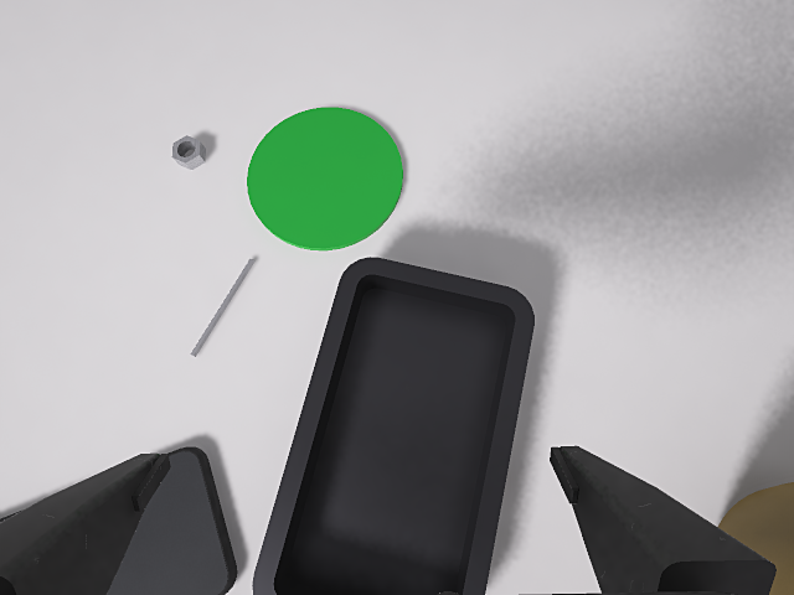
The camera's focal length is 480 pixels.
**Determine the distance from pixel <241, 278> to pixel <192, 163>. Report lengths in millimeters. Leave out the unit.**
78

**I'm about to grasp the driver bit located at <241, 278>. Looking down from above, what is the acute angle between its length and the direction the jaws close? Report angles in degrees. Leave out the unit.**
61

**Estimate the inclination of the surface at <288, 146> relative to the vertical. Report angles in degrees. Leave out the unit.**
90

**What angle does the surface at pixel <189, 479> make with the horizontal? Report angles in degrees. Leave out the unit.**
0

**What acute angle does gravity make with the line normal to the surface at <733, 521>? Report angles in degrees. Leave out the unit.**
77

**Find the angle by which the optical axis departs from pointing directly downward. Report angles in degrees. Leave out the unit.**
15

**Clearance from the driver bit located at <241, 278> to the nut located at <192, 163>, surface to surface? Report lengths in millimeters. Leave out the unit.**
69

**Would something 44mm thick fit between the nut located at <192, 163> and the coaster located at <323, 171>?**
Nope

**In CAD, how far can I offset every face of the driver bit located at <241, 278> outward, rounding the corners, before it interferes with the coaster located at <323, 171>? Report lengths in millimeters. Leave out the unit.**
18

